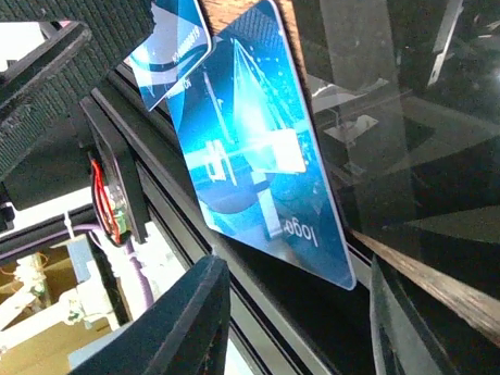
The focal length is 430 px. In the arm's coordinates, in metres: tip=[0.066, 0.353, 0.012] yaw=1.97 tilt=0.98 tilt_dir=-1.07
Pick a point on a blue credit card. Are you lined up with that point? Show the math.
Blue credit card: at (241, 119)
Spot straight below the gripper: (301, 282)
Offset right in the picture ~ -0.024 m
Offset up in the picture ~ 0.032 m
Picture right, in the arm's axes = (cos(yaw), sin(yaw)) = (cos(1.97), sin(1.97)) = (-0.389, 0.921)
Picture up, in the arm's axes = (-sin(yaw), cos(yaw)) = (-0.921, -0.389)
Move = offset right * picture right + offset up * picture up = -0.024 * (-0.389, 0.921) + 0.032 * (-0.921, -0.389) = (-0.020, -0.035) m
New position = tip + move = (0.066, 0.353) + (-0.020, -0.035) = (0.046, 0.318) m
Length of the move = sqrt((-0.020)**2 + (-0.035)**2) = 0.040 m
Lined up (within 0.02 m)? 0.040 >= 0.02, so no
